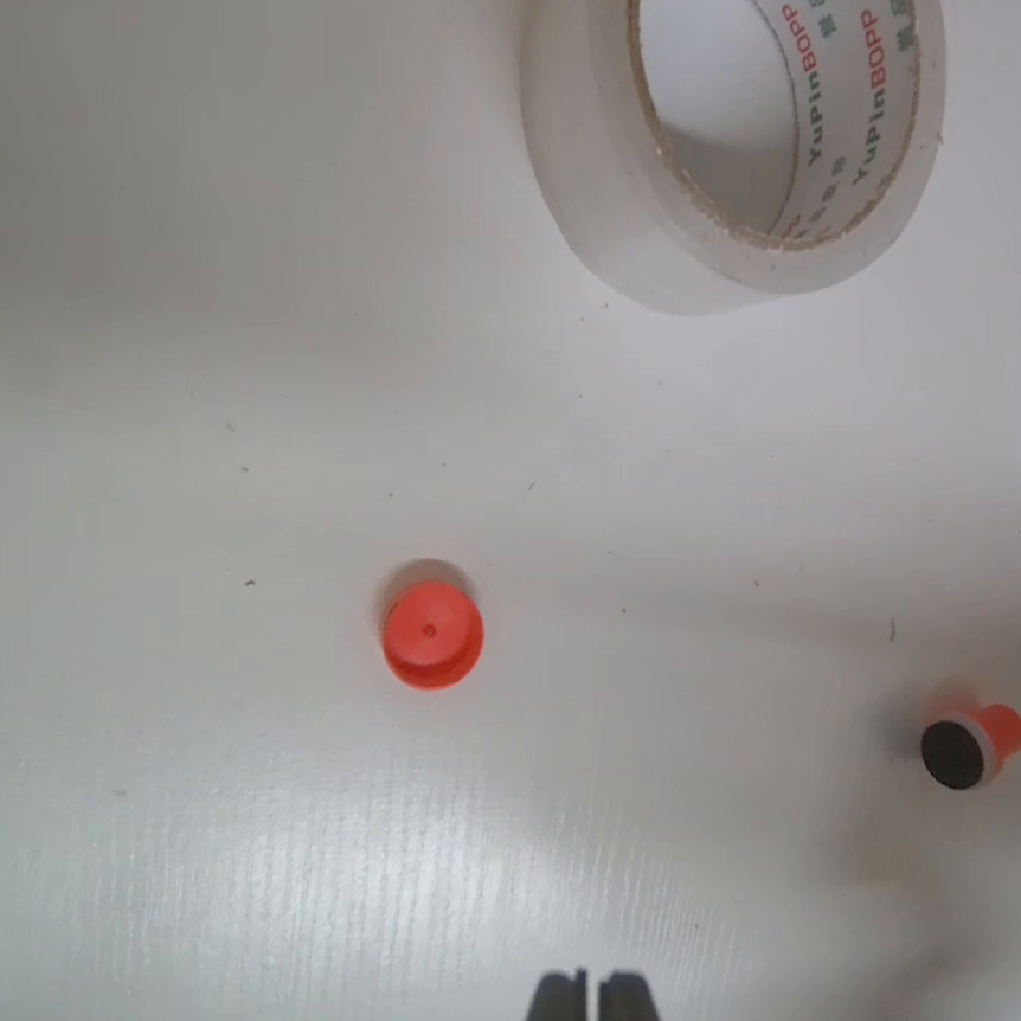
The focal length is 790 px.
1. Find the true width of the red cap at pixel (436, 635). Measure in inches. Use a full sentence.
The red cap at pixel (436, 635) has a width of 1.0 in.
